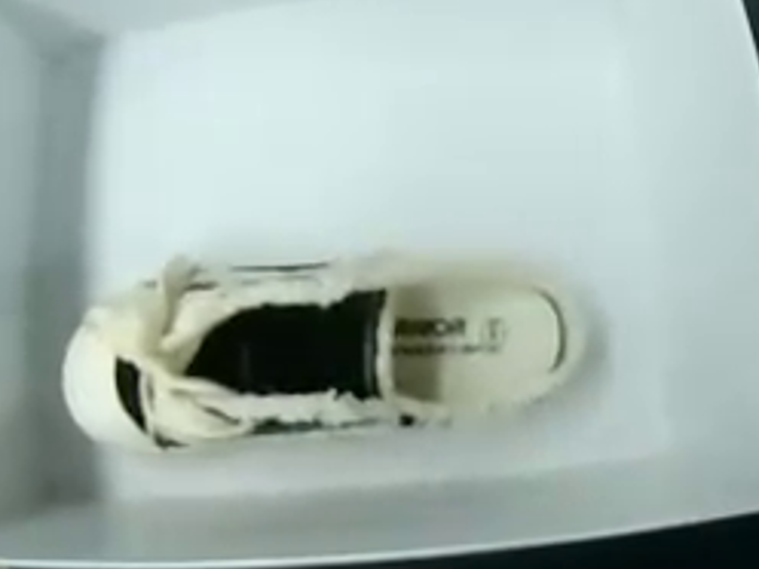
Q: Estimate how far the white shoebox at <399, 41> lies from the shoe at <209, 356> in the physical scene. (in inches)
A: approx. 8.3 in
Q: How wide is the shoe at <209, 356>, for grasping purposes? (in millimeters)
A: approx. 67 mm
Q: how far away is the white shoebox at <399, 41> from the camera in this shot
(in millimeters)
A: approx. 339 mm
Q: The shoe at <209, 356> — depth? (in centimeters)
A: approx. 28.2 cm
